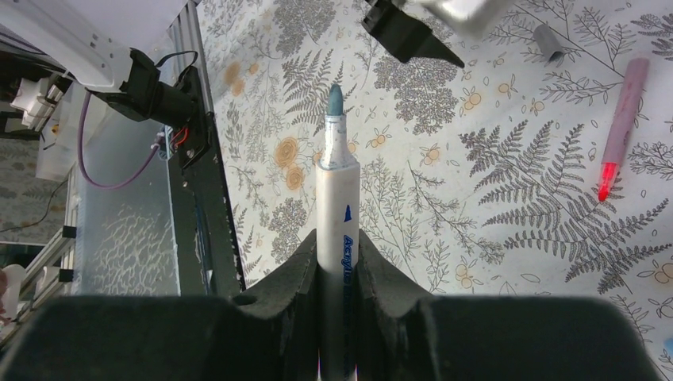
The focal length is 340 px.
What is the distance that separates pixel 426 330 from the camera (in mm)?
34

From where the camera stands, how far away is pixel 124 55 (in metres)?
0.450

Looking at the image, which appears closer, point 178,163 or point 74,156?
point 178,163

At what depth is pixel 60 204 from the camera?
2.066 m

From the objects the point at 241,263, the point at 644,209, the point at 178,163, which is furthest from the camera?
the point at 178,163

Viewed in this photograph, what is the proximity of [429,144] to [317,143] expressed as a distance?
13.8 cm

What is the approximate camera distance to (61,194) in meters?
2.105

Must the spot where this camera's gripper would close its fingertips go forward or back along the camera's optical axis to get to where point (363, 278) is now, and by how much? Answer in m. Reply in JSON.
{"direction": "back", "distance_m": 0.057}

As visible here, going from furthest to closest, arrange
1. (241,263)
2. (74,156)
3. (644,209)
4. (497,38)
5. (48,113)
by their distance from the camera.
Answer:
1. (48,113)
2. (74,156)
3. (241,263)
4. (497,38)
5. (644,209)

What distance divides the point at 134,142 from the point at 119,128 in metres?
0.112

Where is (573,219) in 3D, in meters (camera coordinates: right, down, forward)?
(0.165, 0.018, 0.240)

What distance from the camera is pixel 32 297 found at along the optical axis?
81.0cm

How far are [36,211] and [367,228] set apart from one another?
7.891 feet

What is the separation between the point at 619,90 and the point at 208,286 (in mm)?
473

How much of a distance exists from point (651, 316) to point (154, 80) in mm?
607

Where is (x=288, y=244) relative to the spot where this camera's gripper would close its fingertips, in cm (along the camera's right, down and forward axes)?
(-5.8, 3.9, 24.2)

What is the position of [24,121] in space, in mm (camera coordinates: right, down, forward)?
(-1143, -266, 1233)

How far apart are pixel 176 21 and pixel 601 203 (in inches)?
32.34

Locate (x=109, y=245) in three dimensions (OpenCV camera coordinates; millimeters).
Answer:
(-451, 100, 665)

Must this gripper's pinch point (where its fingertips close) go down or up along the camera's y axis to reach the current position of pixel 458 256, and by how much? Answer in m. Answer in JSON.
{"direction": "down", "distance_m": 0.033}

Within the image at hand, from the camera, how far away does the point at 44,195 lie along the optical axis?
2031 millimetres

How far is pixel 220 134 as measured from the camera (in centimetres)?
52.8

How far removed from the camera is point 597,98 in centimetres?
24.9

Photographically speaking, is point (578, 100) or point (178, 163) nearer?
point (578, 100)

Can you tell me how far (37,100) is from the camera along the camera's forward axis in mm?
1189

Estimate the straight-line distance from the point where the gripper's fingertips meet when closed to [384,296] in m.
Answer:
0.073

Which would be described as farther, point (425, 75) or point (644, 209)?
point (425, 75)
